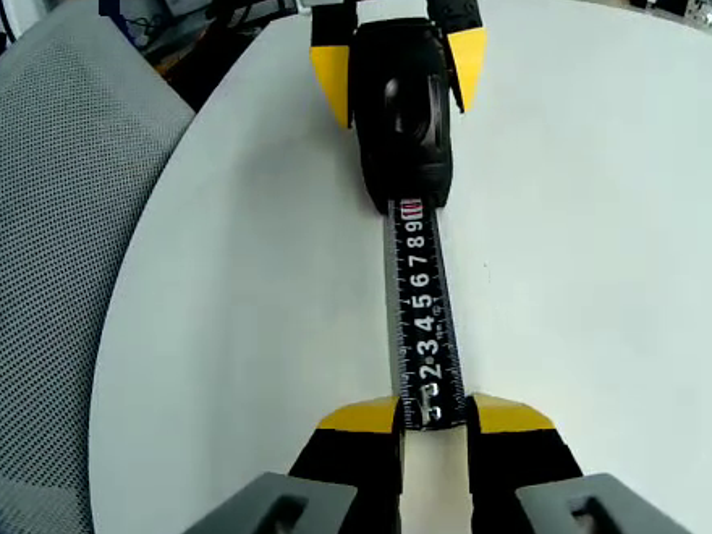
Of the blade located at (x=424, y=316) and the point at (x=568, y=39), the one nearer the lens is the blade located at (x=424, y=316).
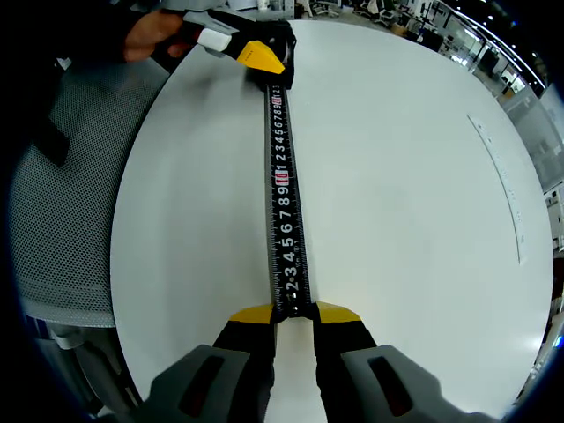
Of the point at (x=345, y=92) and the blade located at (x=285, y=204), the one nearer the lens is the blade located at (x=285, y=204).
